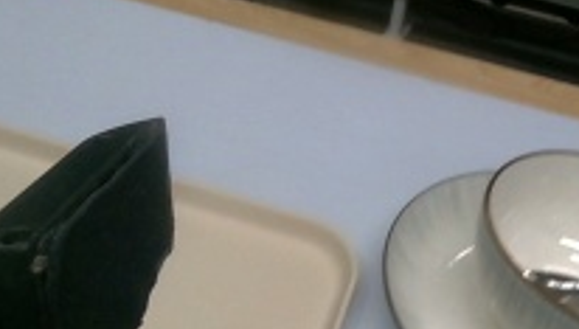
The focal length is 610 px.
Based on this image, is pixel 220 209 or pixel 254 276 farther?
pixel 220 209

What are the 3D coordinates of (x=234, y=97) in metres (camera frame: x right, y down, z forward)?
(-0.038, -0.049, 0.443)

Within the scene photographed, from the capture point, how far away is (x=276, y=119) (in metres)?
0.425

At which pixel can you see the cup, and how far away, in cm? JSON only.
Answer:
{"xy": [557, 212], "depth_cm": 29.9}

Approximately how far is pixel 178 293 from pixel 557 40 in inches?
78.48

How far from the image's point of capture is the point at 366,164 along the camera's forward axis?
394 mm

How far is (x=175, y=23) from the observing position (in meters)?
0.522

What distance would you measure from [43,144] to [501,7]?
6.778 feet

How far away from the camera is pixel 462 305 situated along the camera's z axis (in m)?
0.288

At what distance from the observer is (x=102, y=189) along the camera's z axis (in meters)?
0.076

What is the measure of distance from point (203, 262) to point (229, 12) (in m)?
0.337

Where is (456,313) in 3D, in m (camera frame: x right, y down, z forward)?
(0.079, 0.070, 0.285)

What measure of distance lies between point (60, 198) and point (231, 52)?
0.431 metres

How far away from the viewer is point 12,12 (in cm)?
51.1

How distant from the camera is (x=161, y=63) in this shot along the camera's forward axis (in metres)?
0.471

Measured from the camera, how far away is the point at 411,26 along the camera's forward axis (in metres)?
1.948

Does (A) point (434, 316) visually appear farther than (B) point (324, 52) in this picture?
No

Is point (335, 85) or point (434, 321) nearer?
point (434, 321)
